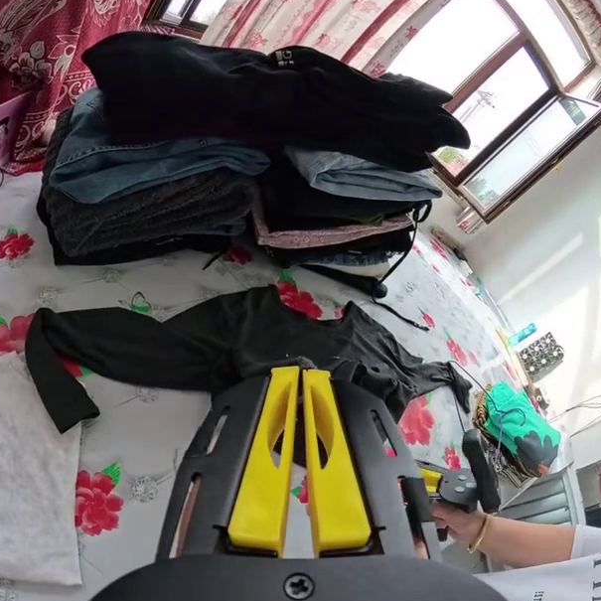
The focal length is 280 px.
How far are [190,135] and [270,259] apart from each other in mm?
406

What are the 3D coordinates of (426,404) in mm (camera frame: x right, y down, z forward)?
(372, 289, 725)

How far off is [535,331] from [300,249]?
2.207 m

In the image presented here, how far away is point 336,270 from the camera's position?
0.878m

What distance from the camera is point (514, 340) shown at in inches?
74.02

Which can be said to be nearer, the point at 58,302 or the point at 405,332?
the point at 58,302

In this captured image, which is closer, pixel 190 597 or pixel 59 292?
pixel 190 597

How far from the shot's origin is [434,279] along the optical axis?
1.546 metres

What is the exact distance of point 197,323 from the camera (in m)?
0.499

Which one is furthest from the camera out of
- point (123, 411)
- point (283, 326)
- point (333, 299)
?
point (333, 299)

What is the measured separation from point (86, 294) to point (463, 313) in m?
1.725

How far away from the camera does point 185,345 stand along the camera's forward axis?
1.472ft

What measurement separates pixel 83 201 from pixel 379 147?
511 millimetres

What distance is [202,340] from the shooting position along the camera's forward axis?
0.474m

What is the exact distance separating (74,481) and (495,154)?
3307 mm

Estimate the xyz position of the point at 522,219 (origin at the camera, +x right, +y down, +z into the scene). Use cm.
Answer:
(201.2, -88.1, 210.9)

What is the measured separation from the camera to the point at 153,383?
0.389m

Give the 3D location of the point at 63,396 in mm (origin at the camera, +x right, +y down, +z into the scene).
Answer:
(-315, 105, 274)

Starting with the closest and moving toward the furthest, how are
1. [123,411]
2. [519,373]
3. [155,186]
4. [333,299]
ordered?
[123,411] → [155,186] → [333,299] → [519,373]

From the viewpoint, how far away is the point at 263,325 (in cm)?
58.4

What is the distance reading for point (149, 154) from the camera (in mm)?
398

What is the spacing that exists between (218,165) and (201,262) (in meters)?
0.244

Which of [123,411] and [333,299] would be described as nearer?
[123,411]
